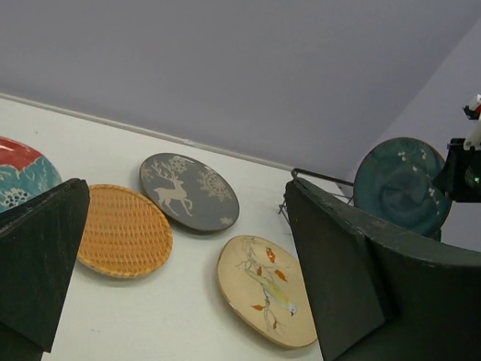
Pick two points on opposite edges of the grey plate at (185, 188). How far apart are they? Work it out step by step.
True size ≈ 21.0 cm
Edge pixels: (140, 167), (237, 216)
Apparent size = √((237 − 140)² + (216 − 167)²) = 109 px
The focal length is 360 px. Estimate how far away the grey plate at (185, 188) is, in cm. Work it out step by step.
Distance from the camera = focal length × true size / apparent size = 360 × 21.0 / 109 = 69.4 cm
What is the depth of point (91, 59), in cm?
72.6
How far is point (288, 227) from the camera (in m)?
0.78
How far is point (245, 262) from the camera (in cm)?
61.7
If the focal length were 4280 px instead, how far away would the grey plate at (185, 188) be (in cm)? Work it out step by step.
Distance from the camera = focal length × true size / apparent size = 4280 × 21.0 / 109 = 824.6 cm
